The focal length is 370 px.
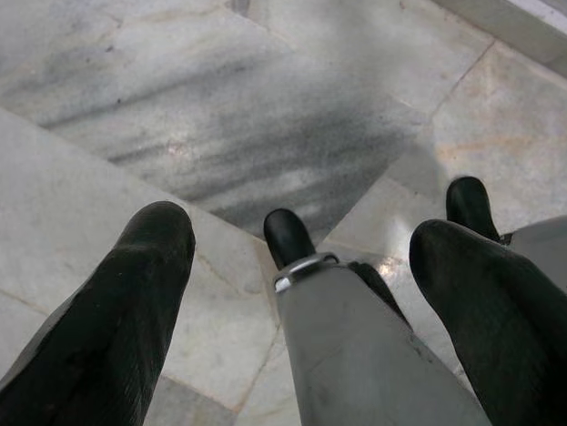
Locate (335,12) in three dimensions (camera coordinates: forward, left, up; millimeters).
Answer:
(610, -86, 332)

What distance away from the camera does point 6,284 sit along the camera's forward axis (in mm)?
612

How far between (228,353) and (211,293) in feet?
0.350

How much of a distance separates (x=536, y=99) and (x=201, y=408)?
2.536ft

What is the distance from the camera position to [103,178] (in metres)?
0.615

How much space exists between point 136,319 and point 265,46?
0.623 meters

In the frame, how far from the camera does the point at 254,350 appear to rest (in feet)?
2.052

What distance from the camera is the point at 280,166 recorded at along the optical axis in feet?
2.036

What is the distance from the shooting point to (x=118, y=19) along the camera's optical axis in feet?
1.997

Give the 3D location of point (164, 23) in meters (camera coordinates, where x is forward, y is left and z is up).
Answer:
(0.610, 0.197, 0.314)

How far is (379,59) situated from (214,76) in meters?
0.277

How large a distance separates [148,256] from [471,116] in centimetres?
66.8

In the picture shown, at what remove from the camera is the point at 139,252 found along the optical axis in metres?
0.074

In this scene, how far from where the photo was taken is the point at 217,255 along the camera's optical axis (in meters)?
0.622

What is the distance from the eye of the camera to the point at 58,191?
61.3 centimetres

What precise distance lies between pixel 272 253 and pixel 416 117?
0.331 meters

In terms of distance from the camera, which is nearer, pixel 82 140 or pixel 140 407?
pixel 140 407

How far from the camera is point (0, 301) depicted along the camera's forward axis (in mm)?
613

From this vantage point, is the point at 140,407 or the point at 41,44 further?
the point at 41,44

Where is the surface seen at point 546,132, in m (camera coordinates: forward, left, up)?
(0.620, -0.445, 0.136)

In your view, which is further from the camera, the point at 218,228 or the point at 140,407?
the point at 218,228
